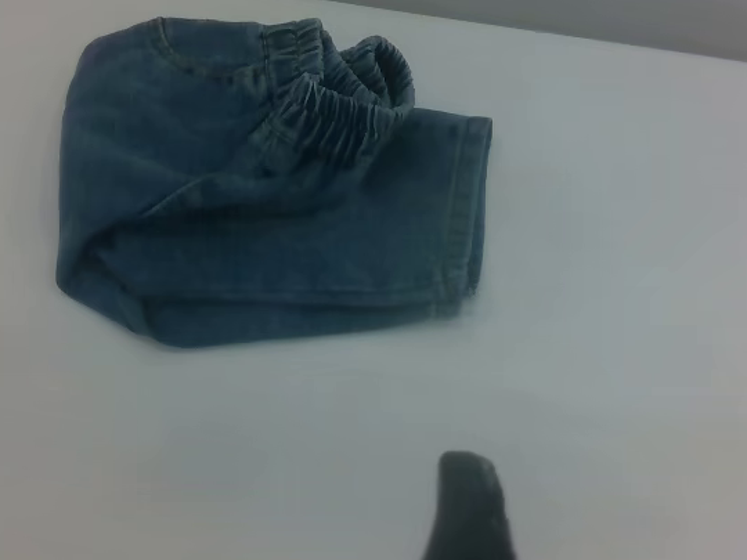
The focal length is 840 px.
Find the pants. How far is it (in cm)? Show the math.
Position in the image: (260, 221)
Edge pixels: (59, 181), (484, 186)
Size in the image = √((484 - 59)² + (186 - 181)²) = 425 px
True size ≈ 29.5 cm
Depth = focal length · true size / size in the image = 840 · 29.5 / 425 = 58.3 cm
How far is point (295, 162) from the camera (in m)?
0.566
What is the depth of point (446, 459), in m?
0.495
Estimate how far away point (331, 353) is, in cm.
53.7
